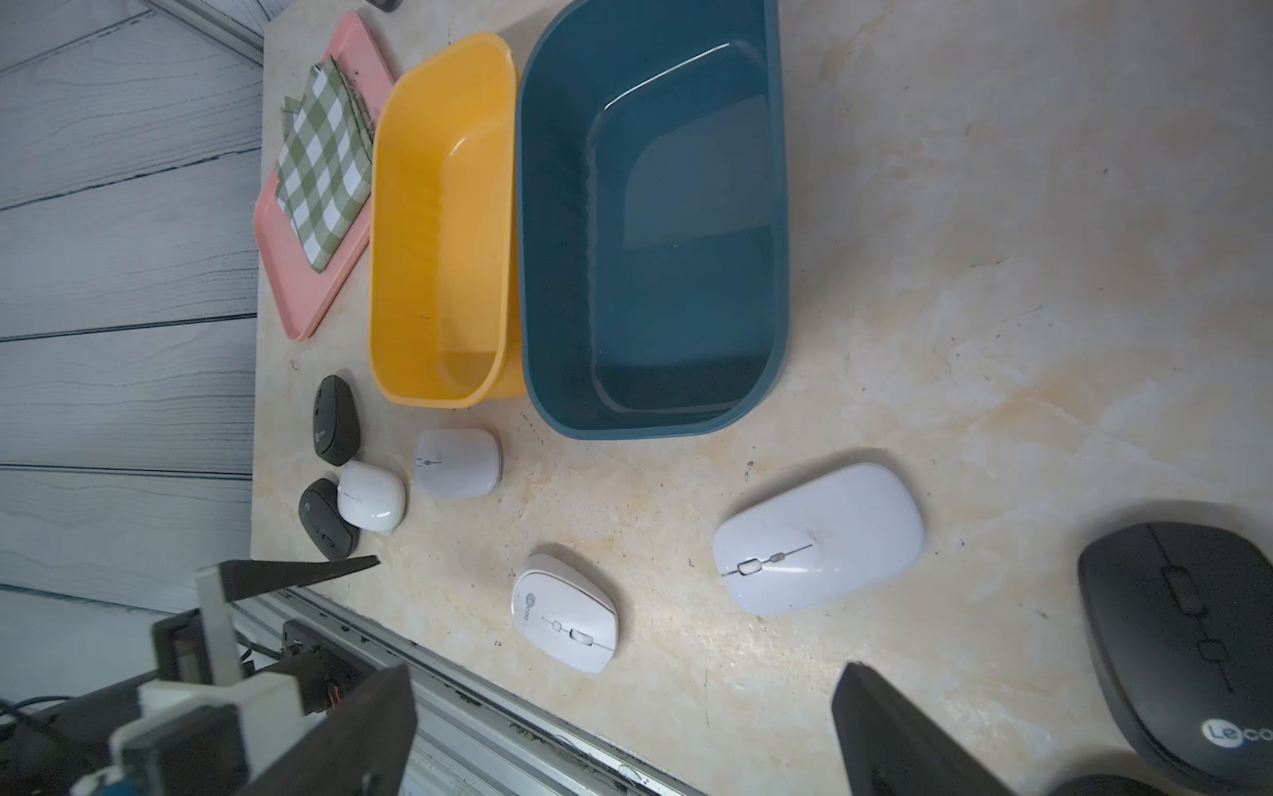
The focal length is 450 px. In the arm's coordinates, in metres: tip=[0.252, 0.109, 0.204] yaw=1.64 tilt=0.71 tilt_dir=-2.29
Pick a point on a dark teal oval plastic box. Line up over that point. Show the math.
Dark teal oval plastic box: pixel (652, 170)
Where the gripper would land: (795, 526)
Offset right in the picture ~ -0.094 m
Offset up in the picture ~ 0.213 m
Picture right, in the arm's axes = (cos(yaw), sin(yaw)) = (cos(1.64), sin(1.64)) = (-0.069, 0.998)
Picture up, in the arm's axes = (-sin(yaw), cos(yaw)) = (-0.998, -0.069)
Move = offset right * picture right + offset up * picture up = -0.094 * (-0.069, 0.998) + 0.213 * (-0.998, -0.069) = (-0.206, -0.109) m
Goal = tip + move = (0.252, 0.109) + (-0.206, -0.109) = (0.046, 0.000) m
Distance to move = sqrt((-0.206)**2 + (-0.109)**2) = 0.233 m
Lined up already (within 0.02 m)? 0.233 >= 0.02, so no
